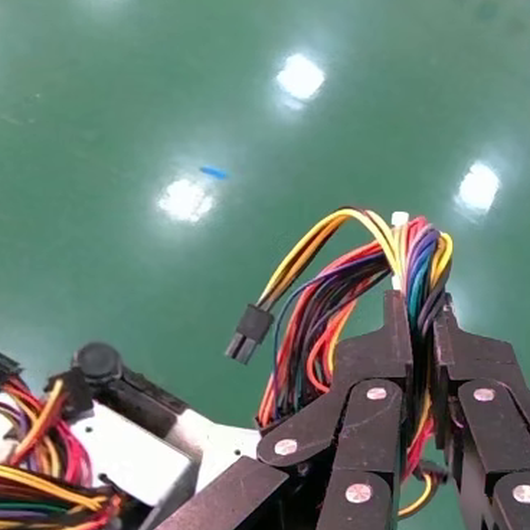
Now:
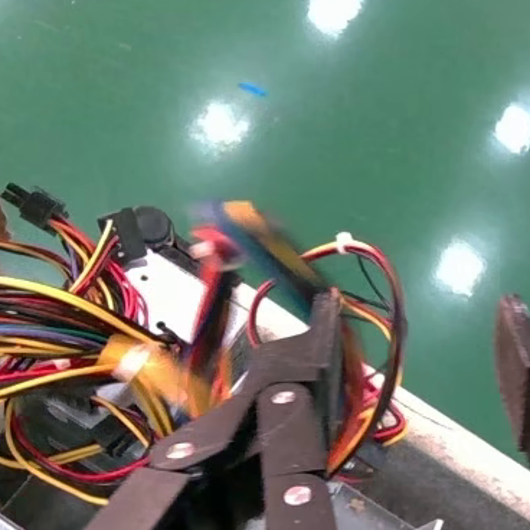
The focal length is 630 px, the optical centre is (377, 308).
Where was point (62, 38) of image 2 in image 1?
[27, 130]
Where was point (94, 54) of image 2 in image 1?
[59, 144]
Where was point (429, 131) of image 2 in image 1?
[390, 205]
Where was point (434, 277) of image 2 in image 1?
hidden
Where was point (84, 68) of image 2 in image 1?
[49, 158]
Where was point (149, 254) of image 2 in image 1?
[95, 405]
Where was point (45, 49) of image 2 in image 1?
[10, 142]
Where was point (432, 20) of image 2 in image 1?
[389, 98]
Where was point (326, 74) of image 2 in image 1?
[287, 154]
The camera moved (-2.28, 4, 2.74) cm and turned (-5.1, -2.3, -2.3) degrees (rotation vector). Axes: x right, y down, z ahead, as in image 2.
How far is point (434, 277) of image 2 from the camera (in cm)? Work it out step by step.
In image 1: hidden, so can't triangulate
Estimated depth ~ 154.6 cm
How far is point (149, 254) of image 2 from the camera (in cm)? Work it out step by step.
In image 1: (95, 405)
Lens distortion: small
With the camera's turn undone = (95, 405) rotated by (5.1, 2.3, 2.3) degrees = (125, 337)
Disparity in y = 337 - 254 = 83 px
Pixels from centre = 337 - 308 = 29 px
Depth = (focal length * move down - pixels from centre * move ahead) / disparity = (630 * 4 - 29 * 2.74) / 83 = (2520 - 79.46) / 83 = 2440.54 / 83 = 29.4 cm
